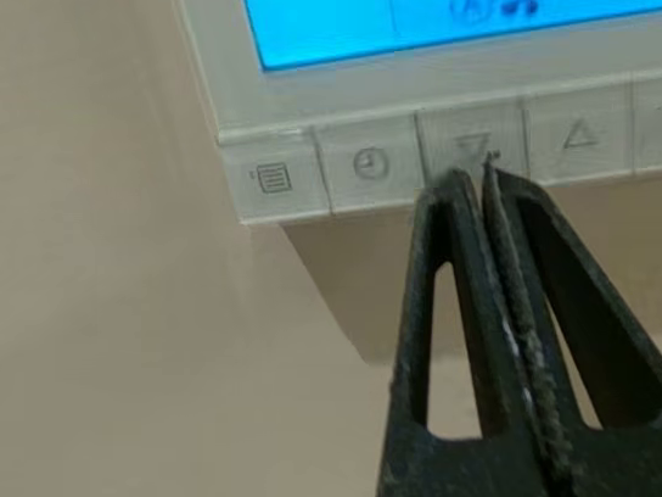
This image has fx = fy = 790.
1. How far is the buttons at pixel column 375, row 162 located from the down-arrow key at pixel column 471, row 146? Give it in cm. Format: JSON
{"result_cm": 1.4}
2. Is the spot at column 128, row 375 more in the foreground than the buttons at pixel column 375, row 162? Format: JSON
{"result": false}
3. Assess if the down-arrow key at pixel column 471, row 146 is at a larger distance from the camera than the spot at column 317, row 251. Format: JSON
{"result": false}
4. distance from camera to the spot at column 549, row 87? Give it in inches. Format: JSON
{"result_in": 4.3}
